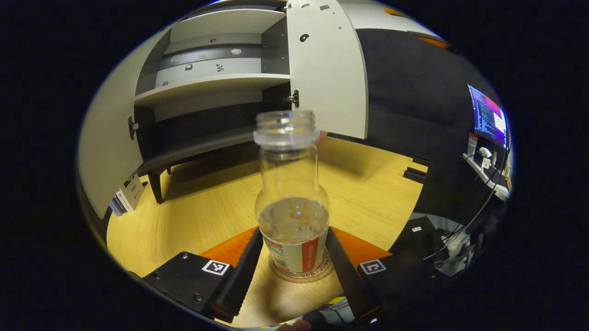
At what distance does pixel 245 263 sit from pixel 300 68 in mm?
473

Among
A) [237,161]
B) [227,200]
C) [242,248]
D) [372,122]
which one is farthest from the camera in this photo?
[372,122]

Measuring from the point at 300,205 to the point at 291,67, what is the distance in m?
0.462

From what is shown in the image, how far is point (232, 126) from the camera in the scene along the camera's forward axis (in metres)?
0.547

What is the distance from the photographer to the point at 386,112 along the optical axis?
0.846 m

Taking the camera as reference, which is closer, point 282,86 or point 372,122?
point 282,86

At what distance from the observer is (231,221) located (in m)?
0.241

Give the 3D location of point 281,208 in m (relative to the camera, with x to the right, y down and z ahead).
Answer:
(-0.008, 0.032, 0.096)

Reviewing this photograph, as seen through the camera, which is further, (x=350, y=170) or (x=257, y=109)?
(x=257, y=109)

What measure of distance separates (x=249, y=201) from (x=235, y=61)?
65.5 cm

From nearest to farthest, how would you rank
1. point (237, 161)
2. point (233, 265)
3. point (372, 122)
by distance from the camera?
point (233, 265)
point (237, 161)
point (372, 122)

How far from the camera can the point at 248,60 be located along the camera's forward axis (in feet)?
1.566

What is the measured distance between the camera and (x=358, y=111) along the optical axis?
255 mm

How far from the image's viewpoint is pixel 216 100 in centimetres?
46.1

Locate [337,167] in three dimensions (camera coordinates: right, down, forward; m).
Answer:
(0.130, -0.003, 0.422)

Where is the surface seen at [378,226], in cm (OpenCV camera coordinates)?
(14.5, 11.3, 20.1)

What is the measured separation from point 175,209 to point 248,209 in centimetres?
19.9

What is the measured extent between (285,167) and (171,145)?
52.2cm

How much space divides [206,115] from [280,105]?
0.294m

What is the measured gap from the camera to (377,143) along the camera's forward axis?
0.935 meters

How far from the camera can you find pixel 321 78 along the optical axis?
291 mm

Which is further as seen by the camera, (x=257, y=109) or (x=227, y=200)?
(x=257, y=109)

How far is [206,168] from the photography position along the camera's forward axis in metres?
0.480
